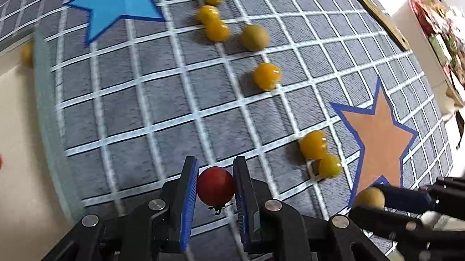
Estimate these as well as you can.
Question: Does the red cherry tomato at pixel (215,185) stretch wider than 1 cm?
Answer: yes

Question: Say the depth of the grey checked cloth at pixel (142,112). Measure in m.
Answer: 0.170 m

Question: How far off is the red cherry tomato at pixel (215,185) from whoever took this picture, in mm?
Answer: 111 mm

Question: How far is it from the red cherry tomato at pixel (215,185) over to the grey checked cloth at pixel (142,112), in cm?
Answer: 9.1 cm

